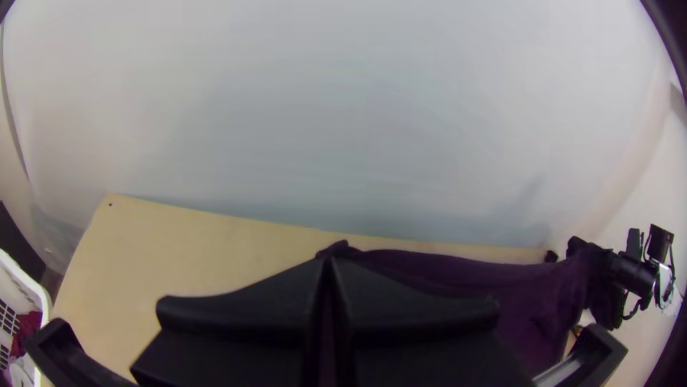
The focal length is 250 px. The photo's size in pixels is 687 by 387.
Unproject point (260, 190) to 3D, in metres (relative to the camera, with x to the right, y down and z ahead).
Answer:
(-0.098, -0.012, 0.363)

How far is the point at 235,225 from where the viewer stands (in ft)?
1.172

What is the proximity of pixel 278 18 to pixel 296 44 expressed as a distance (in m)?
0.036

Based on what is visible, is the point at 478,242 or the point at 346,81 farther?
the point at 478,242

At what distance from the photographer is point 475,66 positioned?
249mm

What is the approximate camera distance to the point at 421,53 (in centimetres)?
24.1

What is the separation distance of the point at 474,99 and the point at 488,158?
0.125 metres

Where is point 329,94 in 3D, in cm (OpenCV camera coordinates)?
(0.4, -12.2, 27.5)

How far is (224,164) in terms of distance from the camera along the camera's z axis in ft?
1.065

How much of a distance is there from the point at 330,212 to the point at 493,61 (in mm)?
347

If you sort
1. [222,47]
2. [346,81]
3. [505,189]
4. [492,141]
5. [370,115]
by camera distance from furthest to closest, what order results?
[505,189] → [492,141] → [370,115] → [346,81] → [222,47]

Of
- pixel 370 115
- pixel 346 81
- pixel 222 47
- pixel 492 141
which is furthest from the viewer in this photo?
pixel 492 141

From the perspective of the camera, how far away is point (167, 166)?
1.024 ft

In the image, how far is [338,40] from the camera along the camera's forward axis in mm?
228

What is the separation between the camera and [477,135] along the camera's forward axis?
326 mm

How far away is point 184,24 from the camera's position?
0.187 metres

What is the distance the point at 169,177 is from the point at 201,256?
0.438ft

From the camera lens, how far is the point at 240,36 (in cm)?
21.1

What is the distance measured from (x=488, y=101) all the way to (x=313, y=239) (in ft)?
1.122

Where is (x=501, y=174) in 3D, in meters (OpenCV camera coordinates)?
(0.337, -0.046, 0.388)

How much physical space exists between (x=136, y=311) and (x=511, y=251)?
0.749 metres

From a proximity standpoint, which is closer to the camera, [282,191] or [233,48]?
[233,48]
